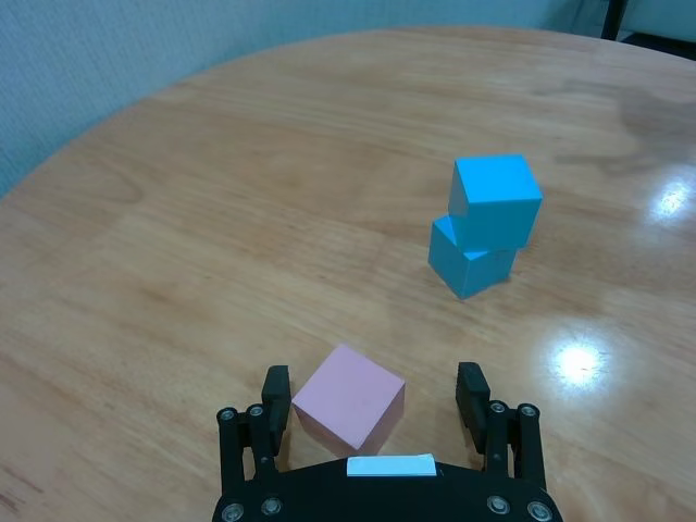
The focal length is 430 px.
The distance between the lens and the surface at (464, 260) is 0.195m.
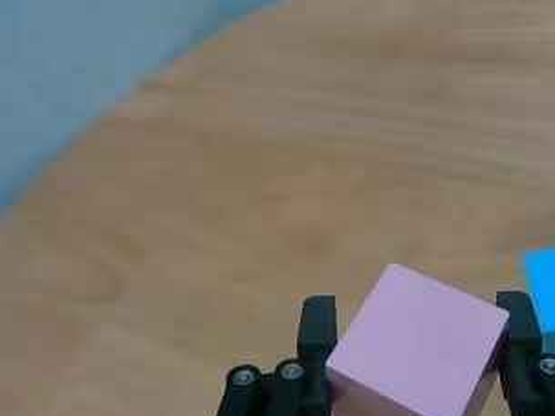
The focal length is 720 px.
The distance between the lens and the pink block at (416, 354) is 0.152m.
